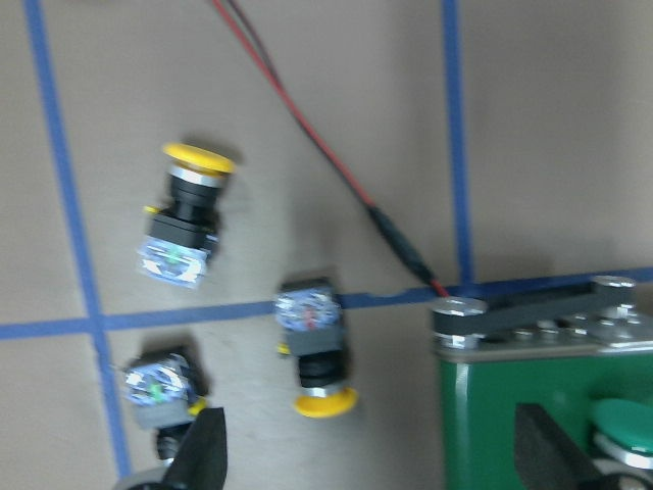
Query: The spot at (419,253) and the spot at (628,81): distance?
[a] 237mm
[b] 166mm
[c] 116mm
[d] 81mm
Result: [b] 166mm
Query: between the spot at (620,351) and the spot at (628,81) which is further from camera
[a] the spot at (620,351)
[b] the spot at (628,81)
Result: [b] the spot at (628,81)
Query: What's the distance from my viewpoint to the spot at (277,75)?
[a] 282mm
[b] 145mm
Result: [a] 282mm
